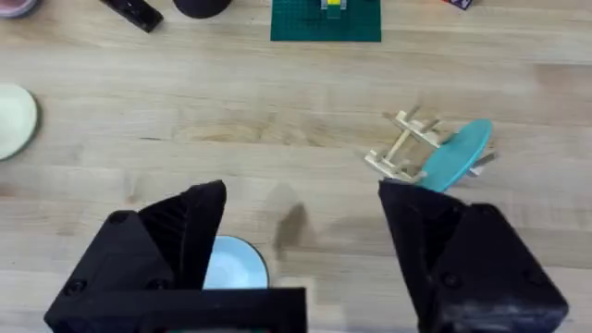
(1) Tell me the distance between the camera and pixel [524, 48].
Solution: 475 mm
(2) Looking at this photo, what's the depth of pixel [342, 55]?
Solution: 483 mm
(3) Distance of pixel [574, 199] from the lens?
Solution: 423 mm
(4) Pixel [524, 48] and pixel [342, 55]: distance?
Solution: 254 mm
